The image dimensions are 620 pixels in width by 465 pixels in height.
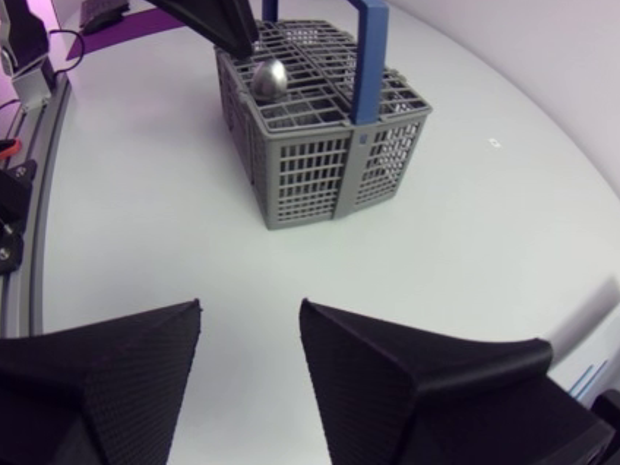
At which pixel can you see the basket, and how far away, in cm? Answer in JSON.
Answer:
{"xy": [319, 122], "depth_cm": 22.8}

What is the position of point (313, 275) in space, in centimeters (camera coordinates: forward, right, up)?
(29.4, 0.4, -3.8)

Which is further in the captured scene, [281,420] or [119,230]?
[119,230]

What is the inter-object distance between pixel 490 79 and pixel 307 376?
2.234ft

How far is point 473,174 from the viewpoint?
0.39 m

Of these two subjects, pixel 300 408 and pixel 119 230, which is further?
pixel 119 230

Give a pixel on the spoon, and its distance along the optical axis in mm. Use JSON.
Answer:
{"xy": [271, 78], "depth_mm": 225}

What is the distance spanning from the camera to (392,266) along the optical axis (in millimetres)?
306

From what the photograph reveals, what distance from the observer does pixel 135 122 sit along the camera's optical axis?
0.40m

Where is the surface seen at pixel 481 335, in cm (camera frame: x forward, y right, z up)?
(27.2, 16.4, -9.5)

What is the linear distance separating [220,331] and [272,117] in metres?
0.17

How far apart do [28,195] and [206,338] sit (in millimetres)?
248

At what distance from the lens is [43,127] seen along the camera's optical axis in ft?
1.09

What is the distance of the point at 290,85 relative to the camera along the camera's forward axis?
256 millimetres

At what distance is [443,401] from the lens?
0.04 m

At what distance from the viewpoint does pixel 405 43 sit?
633 mm

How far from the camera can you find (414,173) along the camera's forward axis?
15.05 inches

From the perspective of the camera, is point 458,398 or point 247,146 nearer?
point 458,398

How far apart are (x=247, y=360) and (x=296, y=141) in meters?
0.17
